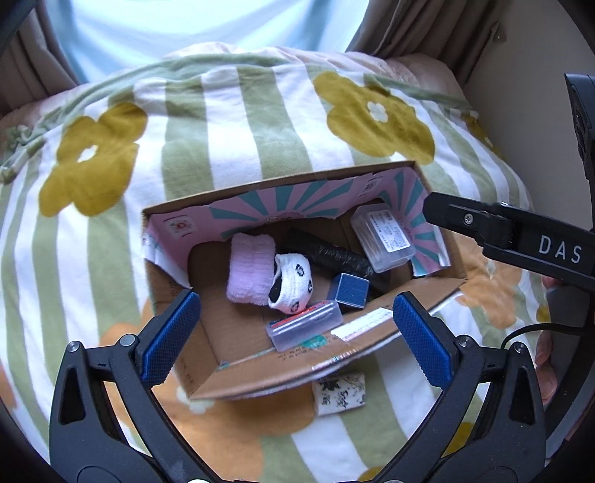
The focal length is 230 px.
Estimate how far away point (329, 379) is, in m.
0.228
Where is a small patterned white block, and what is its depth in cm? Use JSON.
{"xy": [340, 395], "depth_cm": 21.5}
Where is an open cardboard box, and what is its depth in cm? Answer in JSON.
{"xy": [334, 356], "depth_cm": 17.0}
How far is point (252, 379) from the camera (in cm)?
16.0
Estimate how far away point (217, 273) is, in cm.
25.9
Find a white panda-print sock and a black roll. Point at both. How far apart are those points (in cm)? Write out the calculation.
White panda-print sock: pixel (292, 284), depth ~ 23.4 cm
Black roll: pixel (334, 256), depth ~ 27.8 cm
Gap in the image plane ~ 5.6 cm
Depth gap = 27.8 - 23.4 = 4.4 cm
Distance = sqrt(gap in the image plane**2 + depth gap**2) = sqrt(5.6**2 + 4.4**2) = 7.1 cm
